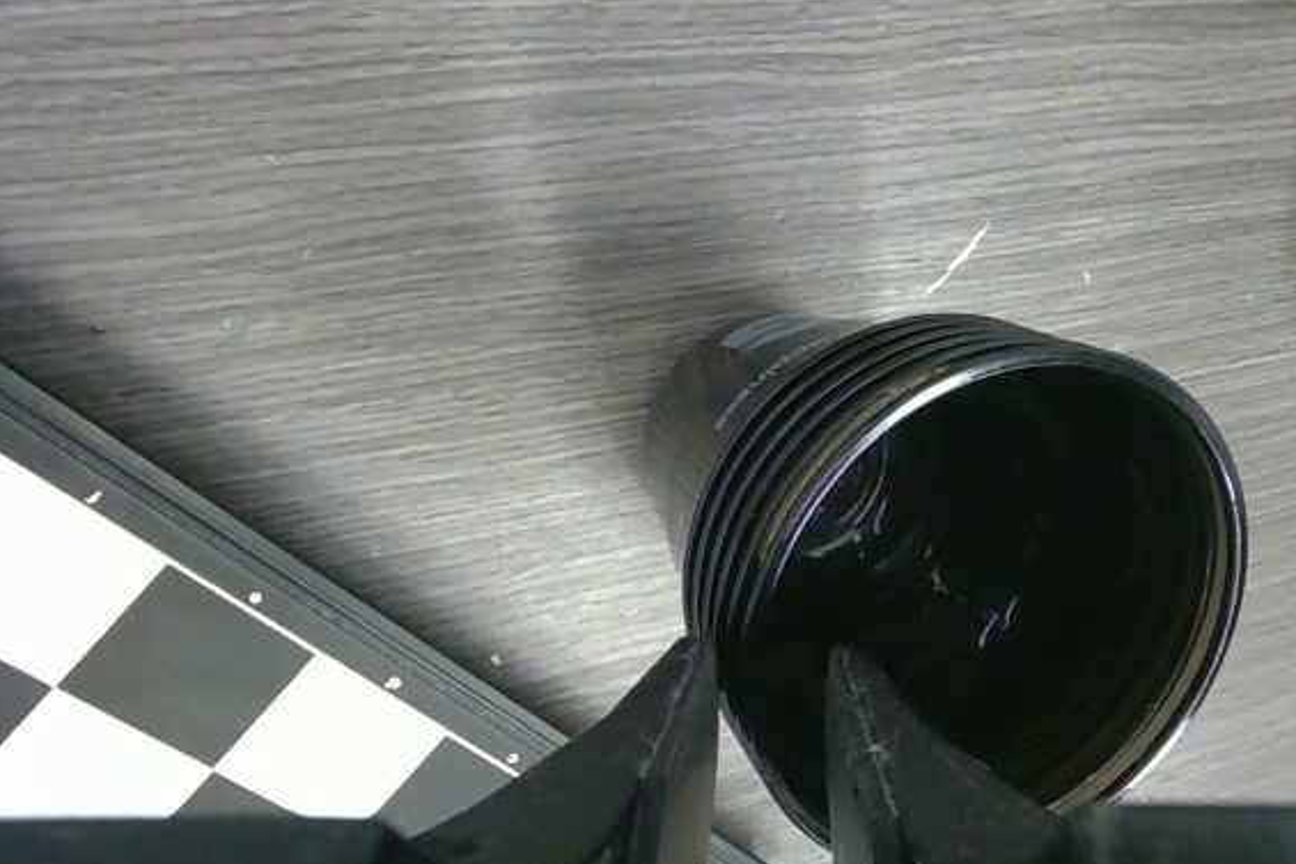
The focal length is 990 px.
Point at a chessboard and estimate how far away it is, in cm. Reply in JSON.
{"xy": [92, 658], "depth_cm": 20.2}
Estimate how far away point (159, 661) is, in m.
0.21
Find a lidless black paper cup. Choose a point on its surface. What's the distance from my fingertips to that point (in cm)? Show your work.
Where the fingertips would meet: at (767, 656), depth ~ 14.9 cm
Lidless black paper cup: at (943, 484), depth ~ 22.0 cm
Ahead = object depth - fingertip depth = 22.0 - 14.9 = 7.1 cm
Right of the fingertips ~ 3.8 cm
Down from the fingertips ~ -3.0 cm
Total distance = sqrt(ahead**2 + right**2 + down**2) = sqrt(7.1**2 + 3.8**2 + (-3.0)**2) = 8.6 cm
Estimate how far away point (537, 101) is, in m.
0.21
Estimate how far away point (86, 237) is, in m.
0.20
